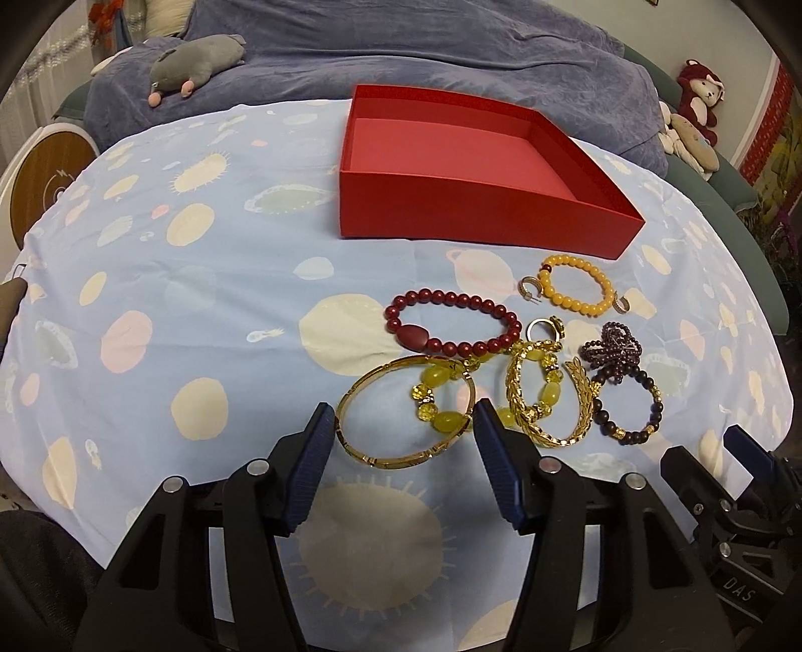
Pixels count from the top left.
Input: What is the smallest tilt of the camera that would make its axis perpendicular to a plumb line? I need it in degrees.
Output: 57 deg
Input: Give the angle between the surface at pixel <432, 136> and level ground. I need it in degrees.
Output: 1 deg
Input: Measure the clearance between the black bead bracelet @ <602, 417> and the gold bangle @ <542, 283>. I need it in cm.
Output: 4.3 cm
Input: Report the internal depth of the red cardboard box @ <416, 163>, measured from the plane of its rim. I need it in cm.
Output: 4.8 cm
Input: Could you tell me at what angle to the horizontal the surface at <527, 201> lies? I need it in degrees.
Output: 89 deg
